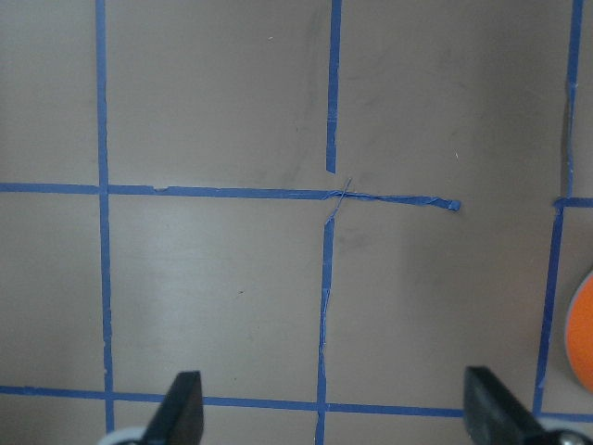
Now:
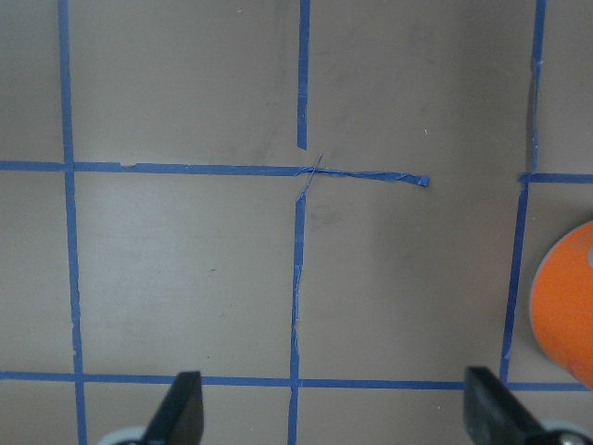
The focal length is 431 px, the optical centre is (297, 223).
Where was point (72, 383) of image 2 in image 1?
[103, 401]
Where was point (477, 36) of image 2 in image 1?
[510, 59]
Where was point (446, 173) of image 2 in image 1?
[477, 197]
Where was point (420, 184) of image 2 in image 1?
[450, 208]
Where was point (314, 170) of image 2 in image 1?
[343, 193]
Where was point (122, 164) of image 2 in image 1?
[155, 187]
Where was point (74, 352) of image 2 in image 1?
[105, 371]
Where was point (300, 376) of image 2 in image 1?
[327, 401]
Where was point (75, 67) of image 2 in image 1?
[111, 94]
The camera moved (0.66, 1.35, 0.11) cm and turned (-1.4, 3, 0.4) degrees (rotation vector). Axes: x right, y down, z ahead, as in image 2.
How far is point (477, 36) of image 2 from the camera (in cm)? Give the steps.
Match in image 1: (510, 59)
Lens distortion: small
With the camera's turn undone = (510, 59) rotated by (1.4, -3, -0.4) degrees = (483, 50)
Parallax in y = 50 - 36 = 14 px
Pixels from centre = 50 - 223 = -173 px
Depth = (focal length * move down - pixels from centre * move ahead) / parallax = (431 * 1.35 - (-173) * 0.11) / 14 = (581.85 - (-19.03)) / 14 = 600.88 / 14 = 42.9 cm
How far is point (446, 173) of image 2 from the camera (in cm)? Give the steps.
Match in image 1: (477, 197)
Lens distortion: small
With the camera's turn undone = (477, 197) rotated by (1.4, -3, -0.4) degrees = (451, 186)
Parallax in y = 186 - 173 = 13 px
Pixels from centre = 186 - 223 = -37 px
Depth = (focal length * move down - pixels from centre * move ahead) / parallax = (431 * 1.35 - (-37) * 0.11) / 13 = (581.85 - (-4.07)) / 13 = 585.92 / 13 = 45.1 cm
